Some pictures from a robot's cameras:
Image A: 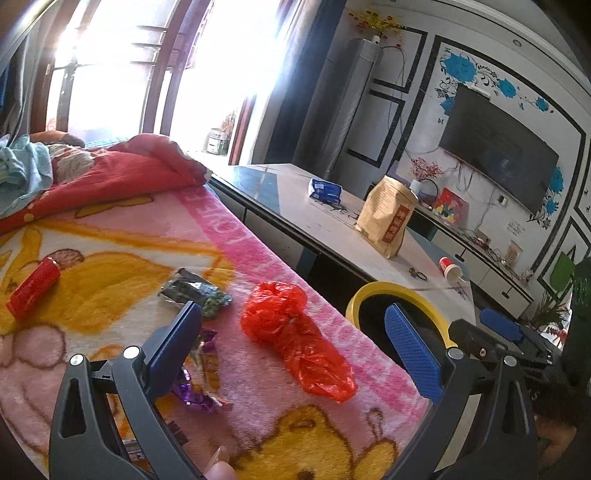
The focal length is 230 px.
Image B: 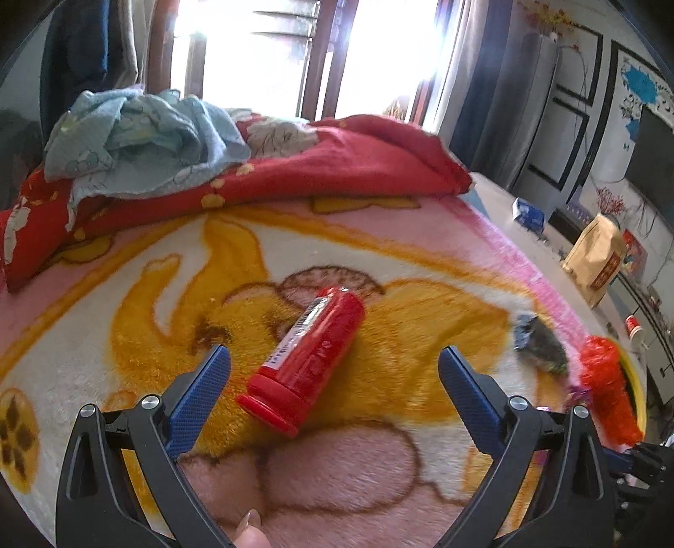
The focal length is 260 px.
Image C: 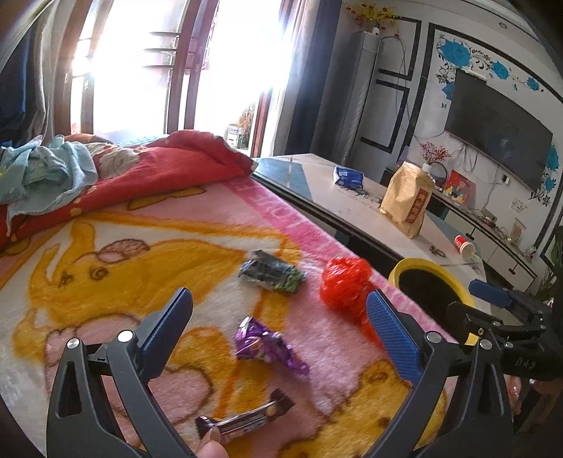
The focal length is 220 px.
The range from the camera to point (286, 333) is 20 cm.
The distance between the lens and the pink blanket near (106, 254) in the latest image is 22 cm.
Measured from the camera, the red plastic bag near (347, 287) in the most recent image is 22 cm away.
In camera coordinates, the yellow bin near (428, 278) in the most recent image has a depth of 46 cm.
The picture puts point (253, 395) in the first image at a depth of 17 cm.
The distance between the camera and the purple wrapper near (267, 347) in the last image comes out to 15 cm.
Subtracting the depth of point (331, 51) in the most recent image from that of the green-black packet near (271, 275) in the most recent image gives -126 cm.
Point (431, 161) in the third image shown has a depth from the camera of 170 cm.
